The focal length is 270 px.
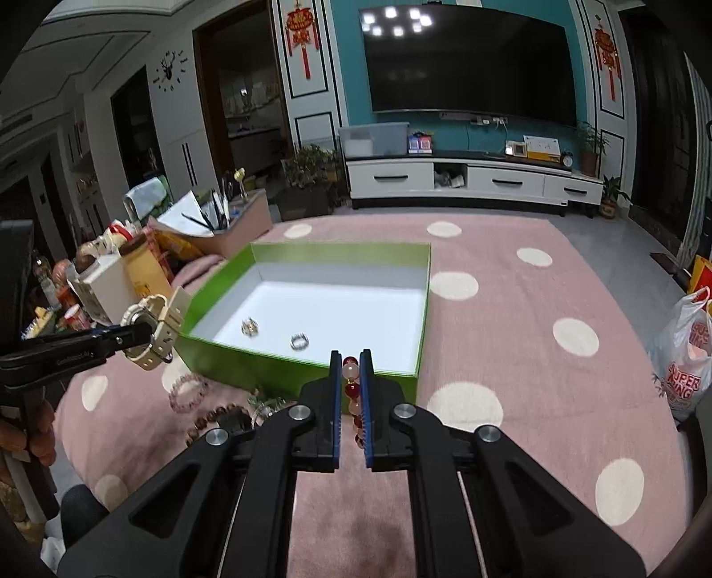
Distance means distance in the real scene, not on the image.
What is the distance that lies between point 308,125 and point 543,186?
185.8 centimetres

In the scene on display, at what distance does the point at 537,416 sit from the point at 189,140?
314.7cm

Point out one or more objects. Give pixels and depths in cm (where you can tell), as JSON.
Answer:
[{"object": "green box", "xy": [306, 369], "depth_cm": 20.1}, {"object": "red-and-pink bead bracelet", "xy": [351, 379]}, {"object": "brown bead bracelet", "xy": [213, 417]}, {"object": "pink polka-dot cloth", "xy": [534, 355], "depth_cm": 24.8}]

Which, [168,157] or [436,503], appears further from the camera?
[168,157]

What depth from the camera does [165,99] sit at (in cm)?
185.9

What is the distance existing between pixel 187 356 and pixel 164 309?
0.377 feet

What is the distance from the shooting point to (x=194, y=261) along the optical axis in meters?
0.513

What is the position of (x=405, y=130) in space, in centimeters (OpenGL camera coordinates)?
(34.9, 104.3, -157.4)

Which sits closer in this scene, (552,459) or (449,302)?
(552,459)

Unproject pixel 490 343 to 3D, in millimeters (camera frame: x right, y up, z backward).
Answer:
(155, -61, -277)

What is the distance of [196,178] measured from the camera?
239.5 centimetres

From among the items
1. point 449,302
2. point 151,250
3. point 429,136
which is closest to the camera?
point 449,302

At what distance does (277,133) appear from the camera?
11.474 ft

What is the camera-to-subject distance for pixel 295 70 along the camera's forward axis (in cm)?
163.6

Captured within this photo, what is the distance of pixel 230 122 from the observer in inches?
121.96

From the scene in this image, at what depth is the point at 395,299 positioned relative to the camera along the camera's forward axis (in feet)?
1.189

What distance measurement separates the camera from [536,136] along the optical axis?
1526 mm

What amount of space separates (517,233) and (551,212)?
5.525ft
